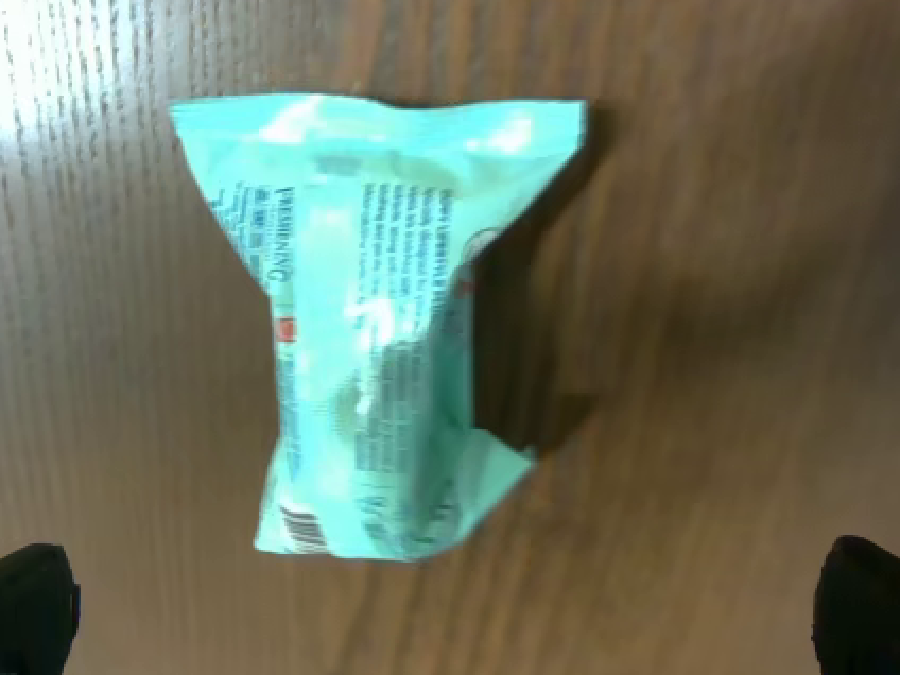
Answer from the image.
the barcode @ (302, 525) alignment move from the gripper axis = Left by 2 cm / down by 4 cm
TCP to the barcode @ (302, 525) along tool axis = 6 cm
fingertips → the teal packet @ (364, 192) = 8 cm
